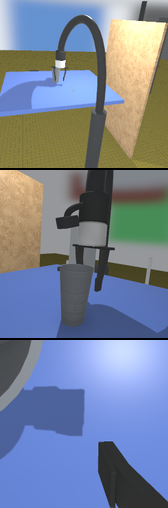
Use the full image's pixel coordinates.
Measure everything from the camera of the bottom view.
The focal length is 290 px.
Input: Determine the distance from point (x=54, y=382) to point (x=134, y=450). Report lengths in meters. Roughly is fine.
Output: 0.08 meters
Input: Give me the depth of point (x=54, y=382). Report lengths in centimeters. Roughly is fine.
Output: 19 centimeters
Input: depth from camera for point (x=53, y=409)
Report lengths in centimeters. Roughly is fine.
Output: 20 centimeters
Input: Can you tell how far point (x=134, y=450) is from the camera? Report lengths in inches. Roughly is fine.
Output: 9 inches
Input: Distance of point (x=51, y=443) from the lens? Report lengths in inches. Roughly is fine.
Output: 8 inches
